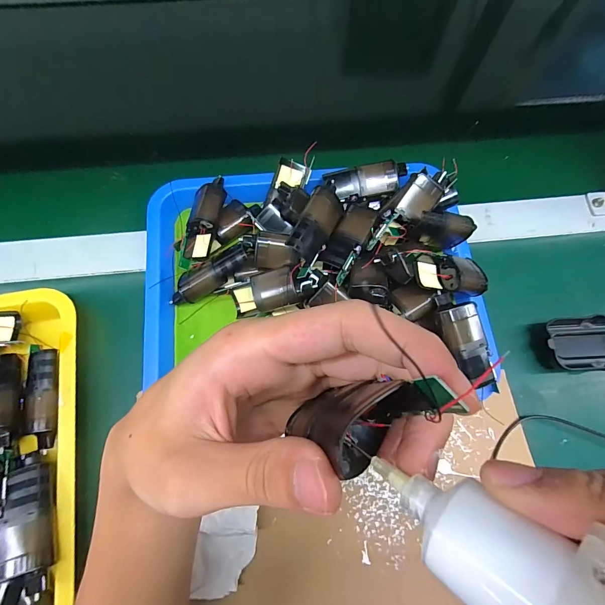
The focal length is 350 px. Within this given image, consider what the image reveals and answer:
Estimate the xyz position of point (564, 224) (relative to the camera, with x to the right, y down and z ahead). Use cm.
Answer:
(31.0, -9.2, 41.6)

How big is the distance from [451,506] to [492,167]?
1.726ft

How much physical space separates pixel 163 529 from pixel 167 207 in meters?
0.298

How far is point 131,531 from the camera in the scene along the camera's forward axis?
0.178m

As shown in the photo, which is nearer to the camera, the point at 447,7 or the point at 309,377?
the point at 309,377

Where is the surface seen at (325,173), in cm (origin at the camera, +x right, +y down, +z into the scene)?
(2.4, -13.7, 37.5)

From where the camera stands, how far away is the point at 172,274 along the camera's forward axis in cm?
36.4

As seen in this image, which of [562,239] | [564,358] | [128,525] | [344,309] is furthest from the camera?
[562,239]

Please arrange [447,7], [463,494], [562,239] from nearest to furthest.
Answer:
[463,494] → [562,239] → [447,7]

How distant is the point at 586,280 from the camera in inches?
15.86

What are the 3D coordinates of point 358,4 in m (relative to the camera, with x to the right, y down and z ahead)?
(0.117, -0.621, 0.734)

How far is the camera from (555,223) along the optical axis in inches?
16.36

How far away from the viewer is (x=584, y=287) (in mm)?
400

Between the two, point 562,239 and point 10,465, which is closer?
point 10,465

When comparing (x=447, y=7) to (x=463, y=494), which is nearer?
(x=463, y=494)

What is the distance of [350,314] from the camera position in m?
0.110

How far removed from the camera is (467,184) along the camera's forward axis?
0.518 meters

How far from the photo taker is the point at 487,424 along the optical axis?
341 millimetres

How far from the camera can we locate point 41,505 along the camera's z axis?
282mm

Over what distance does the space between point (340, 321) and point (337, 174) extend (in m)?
0.298

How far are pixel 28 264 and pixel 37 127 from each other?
32.76 inches

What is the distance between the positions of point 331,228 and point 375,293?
76mm
